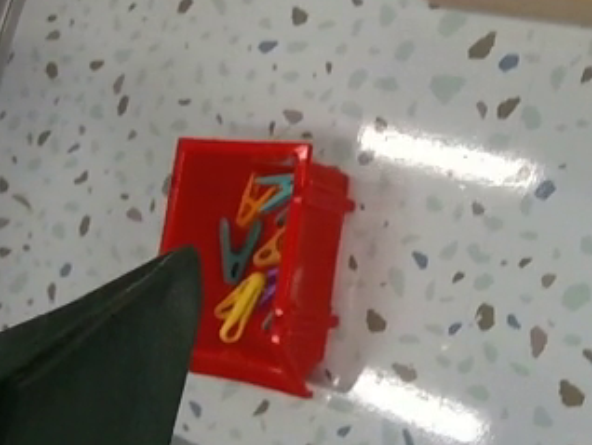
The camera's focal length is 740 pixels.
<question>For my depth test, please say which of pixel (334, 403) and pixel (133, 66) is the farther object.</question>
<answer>pixel (133, 66)</answer>
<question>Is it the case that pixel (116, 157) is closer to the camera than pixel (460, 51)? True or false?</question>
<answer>false</answer>
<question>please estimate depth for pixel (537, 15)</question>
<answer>50.9 cm</answer>
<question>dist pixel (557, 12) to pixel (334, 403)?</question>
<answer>33.3 cm</answer>
